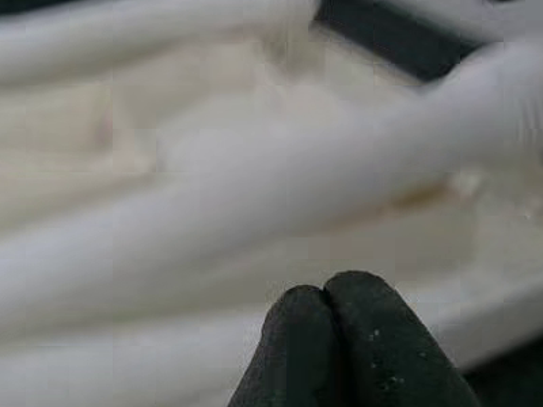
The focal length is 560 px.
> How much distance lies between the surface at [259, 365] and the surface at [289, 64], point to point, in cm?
31.7 cm or so.
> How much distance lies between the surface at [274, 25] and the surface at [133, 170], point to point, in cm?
15.8 cm or so.
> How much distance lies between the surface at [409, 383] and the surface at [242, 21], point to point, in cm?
32.9 cm or so.
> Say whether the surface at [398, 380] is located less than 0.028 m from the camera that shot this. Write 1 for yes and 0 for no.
0
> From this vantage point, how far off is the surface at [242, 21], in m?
The camera is 0.361 m from the surface at [242, 21].
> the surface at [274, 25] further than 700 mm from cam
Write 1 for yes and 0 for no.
0
